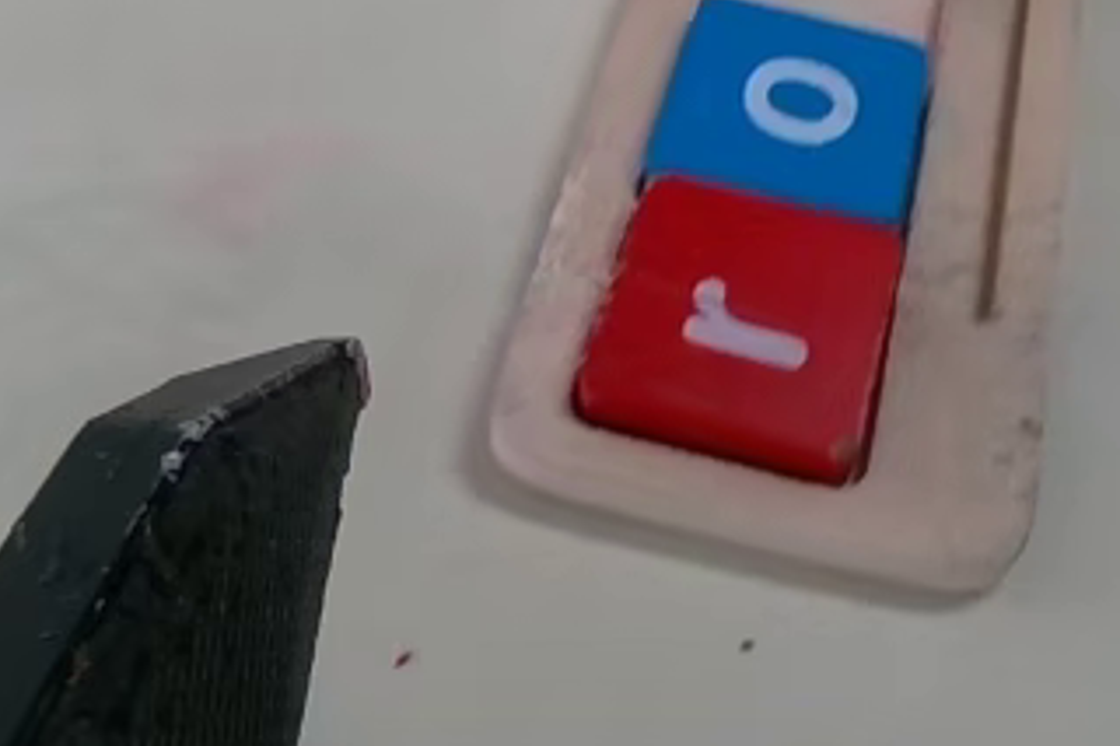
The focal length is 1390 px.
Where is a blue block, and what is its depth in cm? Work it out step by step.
Position in the image: (792, 110)
Endpoints: (671, 85), (919, 131)
Apparent size = sqrt((919 - 671)^2 + (131 - 85)^2) = 252 px
Physical size: about 3.1 cm
Depth = focal length * physical size / apparent size = 1390 * 3.1 / 252 = 17.1 cm
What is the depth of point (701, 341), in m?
0.15
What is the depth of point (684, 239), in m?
0.16
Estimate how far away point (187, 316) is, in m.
0.16
